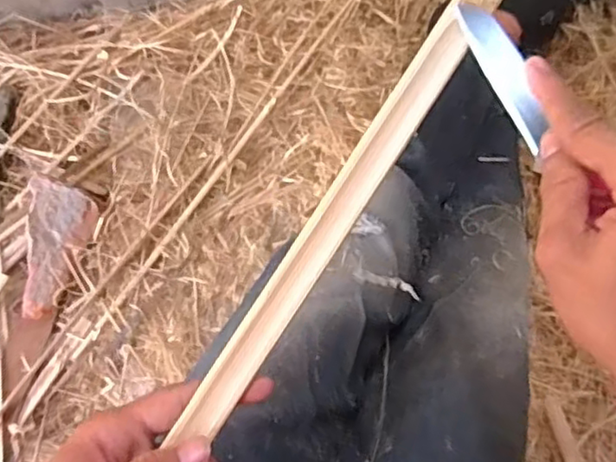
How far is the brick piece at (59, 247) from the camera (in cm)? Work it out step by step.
Endpoints: (47, 176), (37, 320)
Actual size ≈ 19.3 cm
Apparent size = √((47 − 37)² + (320 − 176)²) = 144 px
Focal length ≈ 650 px
Depth = focal length × actual size ÷ apparent size = 650 × 19.3 ÷ 144 = 87.1 cm
